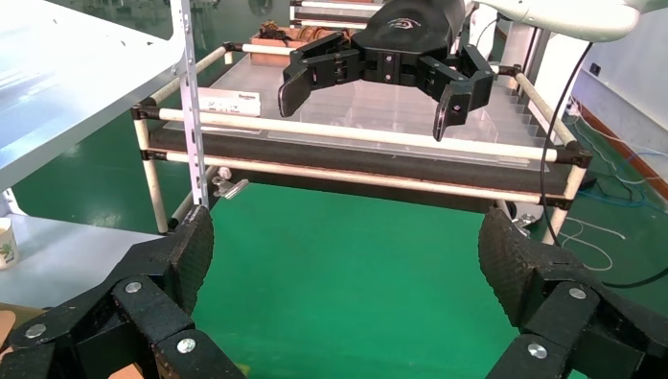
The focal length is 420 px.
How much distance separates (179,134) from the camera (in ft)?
3.571

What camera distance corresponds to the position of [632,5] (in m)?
0.508

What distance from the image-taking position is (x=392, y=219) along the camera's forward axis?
775 mm

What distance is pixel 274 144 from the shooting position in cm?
105.8

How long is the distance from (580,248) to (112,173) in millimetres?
2420

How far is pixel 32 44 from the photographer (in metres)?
0.587

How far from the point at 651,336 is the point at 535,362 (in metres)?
0.034

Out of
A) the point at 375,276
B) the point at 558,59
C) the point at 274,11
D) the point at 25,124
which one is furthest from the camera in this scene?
the point at 274,11

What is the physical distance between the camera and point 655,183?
2399 millimetres

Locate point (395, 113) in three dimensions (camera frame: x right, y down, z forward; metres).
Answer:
(0.170, -0.210, 1.171)

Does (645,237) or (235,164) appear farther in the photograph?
(645,237)

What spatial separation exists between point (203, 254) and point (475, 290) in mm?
580

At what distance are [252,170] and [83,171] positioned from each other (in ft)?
5.466

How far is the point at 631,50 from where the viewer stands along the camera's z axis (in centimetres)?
279.5

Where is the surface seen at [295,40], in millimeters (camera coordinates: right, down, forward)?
(-159, -612, 1727)

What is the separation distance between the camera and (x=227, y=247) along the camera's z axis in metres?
0.679

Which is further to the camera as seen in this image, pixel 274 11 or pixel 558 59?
pixel 274 11

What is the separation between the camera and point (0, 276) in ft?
2.473

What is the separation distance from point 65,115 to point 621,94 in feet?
10.827

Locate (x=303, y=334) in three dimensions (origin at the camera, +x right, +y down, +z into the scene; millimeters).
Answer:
(-41, 193, 550)

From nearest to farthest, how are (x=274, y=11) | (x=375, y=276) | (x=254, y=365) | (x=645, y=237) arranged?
1. (x=254, y=365)
2. (x=375, y=276)
3. (x=645, y=237)
4. (x=274, y=11)

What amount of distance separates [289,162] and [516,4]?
661 mm

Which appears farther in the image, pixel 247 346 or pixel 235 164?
pixel 235 164
